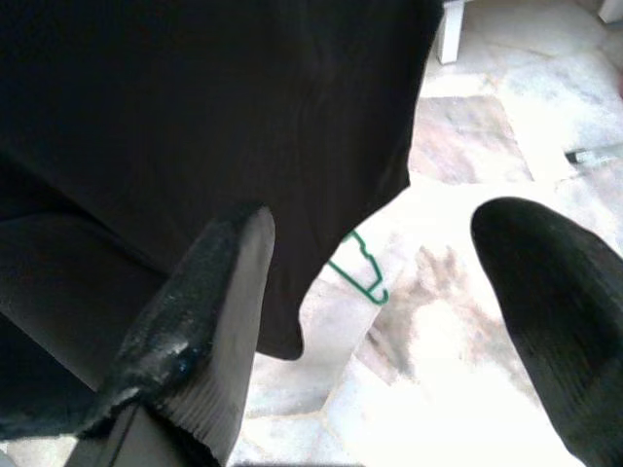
**What is the distance between the camera and pixel column 416, row 344 in cm?**
62.6 cm.

**Quick one: depth of pixel column 348, row 269 in cm?**
70.5 cm.

**pixel column 580, row 175 vs pixel column 560, row 299, which is further away**
Pixel column 580, row 175.

**For this image, determine the depth of pixel column 521, row 292. Use cm.**
8.0 cm.

**I want to know how far pixel column 591, row 421 is from the camera. Use cm.**
6.2 cm.

**Please report the distance between the lens and pixel column 580, row 199. Use cm.**
68.4 cm.

**Distance from pixel column 348, row 269 to pixel column 521, row 292 in cm?**
62.8 cm.

